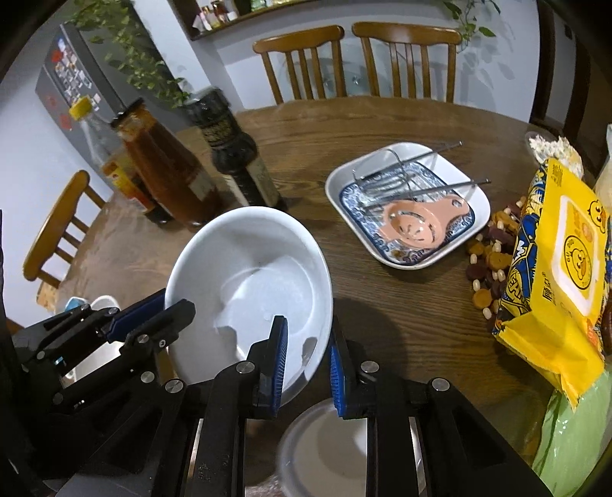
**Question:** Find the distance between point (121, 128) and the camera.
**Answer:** ~0.161 meters

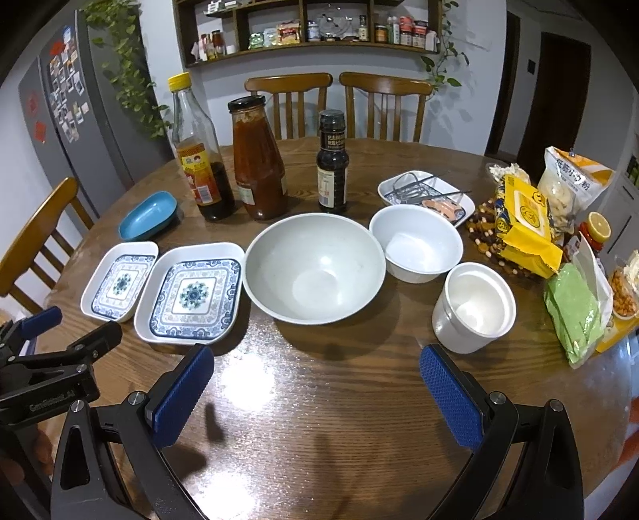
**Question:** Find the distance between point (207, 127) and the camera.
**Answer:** ~0.274 meters

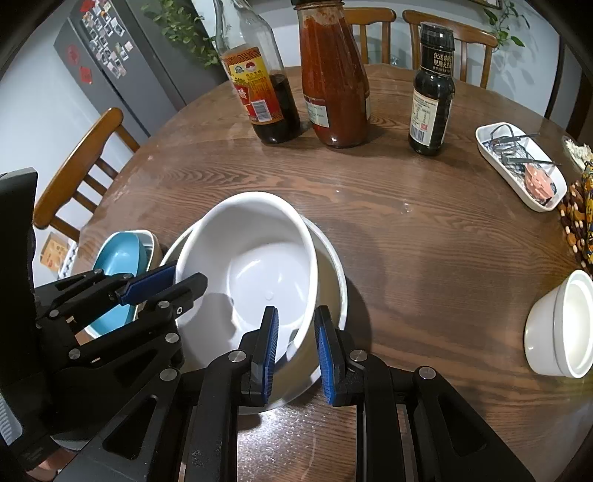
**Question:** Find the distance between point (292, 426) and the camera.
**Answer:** ~0.139 meters

